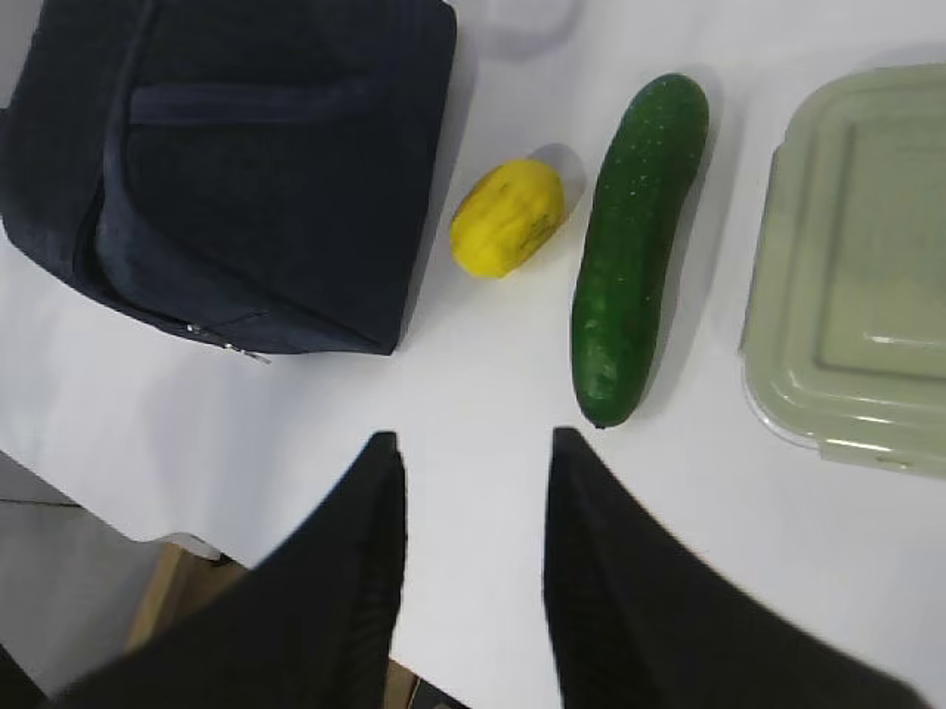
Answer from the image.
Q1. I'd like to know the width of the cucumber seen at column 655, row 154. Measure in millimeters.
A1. 39 mm.

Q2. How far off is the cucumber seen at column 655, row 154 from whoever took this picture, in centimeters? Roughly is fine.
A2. 33 cm.

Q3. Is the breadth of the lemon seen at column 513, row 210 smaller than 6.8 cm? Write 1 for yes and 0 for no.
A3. 1

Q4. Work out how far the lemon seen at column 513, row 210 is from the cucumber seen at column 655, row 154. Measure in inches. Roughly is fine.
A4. 3 in.

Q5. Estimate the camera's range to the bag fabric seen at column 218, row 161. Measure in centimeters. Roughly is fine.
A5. 32 cm.

